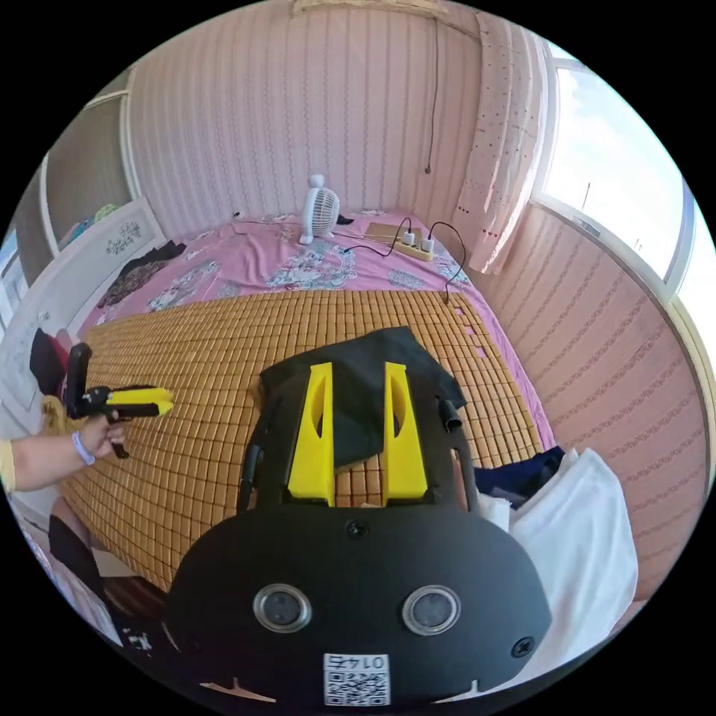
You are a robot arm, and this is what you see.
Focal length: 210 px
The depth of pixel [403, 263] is 28.8 in.
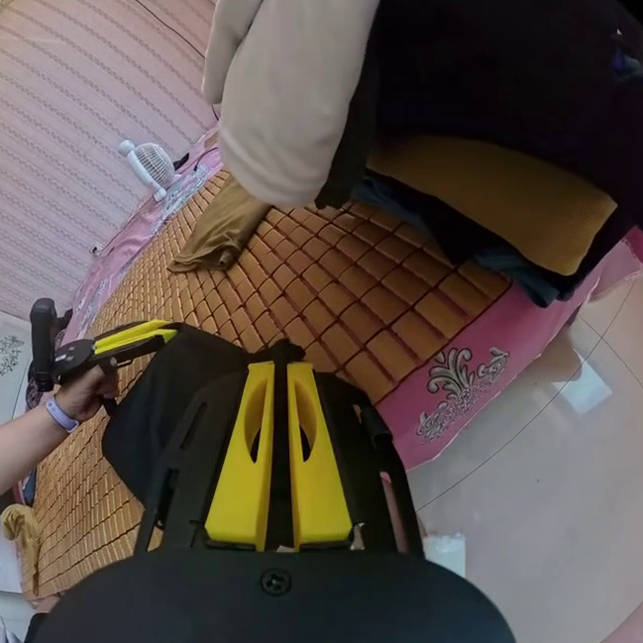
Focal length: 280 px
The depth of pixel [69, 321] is 45.2 in.
